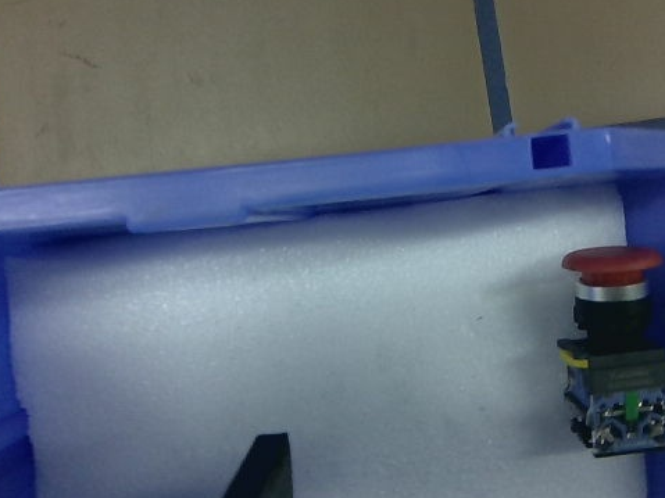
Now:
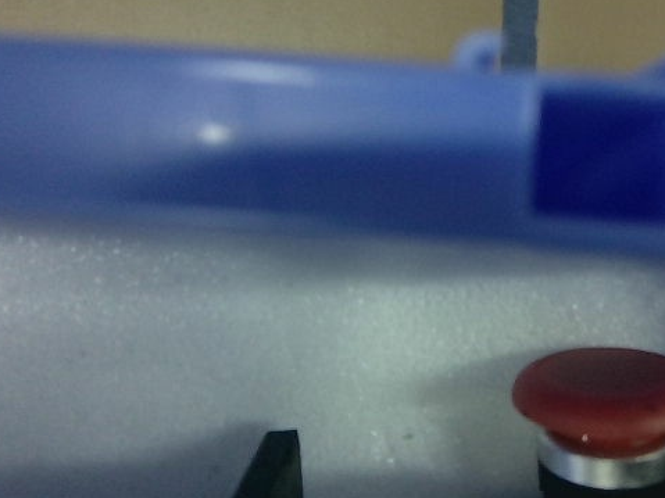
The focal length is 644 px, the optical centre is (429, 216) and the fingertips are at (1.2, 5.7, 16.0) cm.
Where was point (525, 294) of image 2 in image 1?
[528, 230]
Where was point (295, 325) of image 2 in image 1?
[406, 269]
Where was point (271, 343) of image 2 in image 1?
[393, 281]
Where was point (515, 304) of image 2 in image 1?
[523, 236]
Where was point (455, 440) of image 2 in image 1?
[506, 316]
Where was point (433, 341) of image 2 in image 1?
[484, 265]
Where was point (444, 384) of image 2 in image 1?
[494, 287]
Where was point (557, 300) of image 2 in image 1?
[545, 230]
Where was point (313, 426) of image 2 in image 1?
[426, 322]
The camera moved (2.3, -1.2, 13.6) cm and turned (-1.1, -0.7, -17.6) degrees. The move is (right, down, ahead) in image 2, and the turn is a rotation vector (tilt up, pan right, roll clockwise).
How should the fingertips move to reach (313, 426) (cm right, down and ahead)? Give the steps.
In image 1: (426, 322)
Lens distortion: small
With the camera's turn undone = (426, 322) rotated by (1.1, 0.7, 17.6) degrees = (404, 305)
Parallax in y = 305 - 426 = -121 px
Pixels from centre = 305 - 216 = 89 px
Depth = (focal length * move down - pixels from centre * move ahead) / parallax = (644 * (-1.2) - 89 * 13.6) / (-121) = (-772.8 - 1210.4) / (-121) = -1983.2 / (-121) = 16.4 cm
Right of the camera = (x - centre x) * depth / focal length = (313 - 429) * 16.4 / 644 = -3.0 cm
Down from the camera = (y - centre y) * depth / focal length = (426 - 216) * 16.4 / 644 = 5.3 cm
Offset = (right, down, depth) - fingertips = (-3.0, 5.3, 16.4) - (1.2, 5.7, 16.0) = (-4.2, -0.4, 0.4) cm
Would closing now pinch that exact spot? maybe
